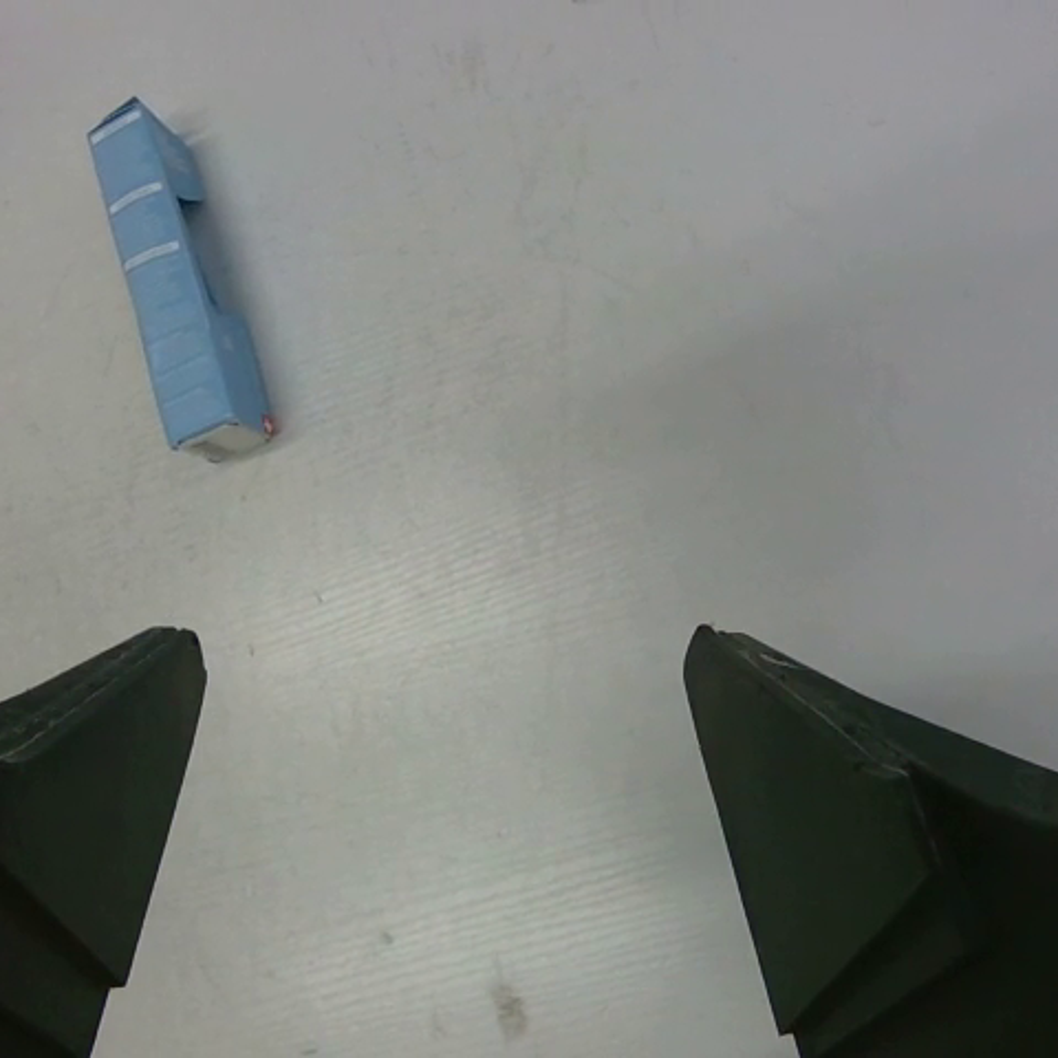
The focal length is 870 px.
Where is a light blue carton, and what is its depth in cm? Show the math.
Location: (201, 362)
Opposite edges: (130, 101), (227, 456)
Span in the image = sqrt((227 - 130)^2 + (456 - 101)^2) = 368 px
Physical span ≈ 16.7 cm
Distance from the camera = focal length * physical span / span in the image = 870 * 16.7 / 368 = 39.5 cm
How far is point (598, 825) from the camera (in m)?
0.334
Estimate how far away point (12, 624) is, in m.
0.411
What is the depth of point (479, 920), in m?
0.340
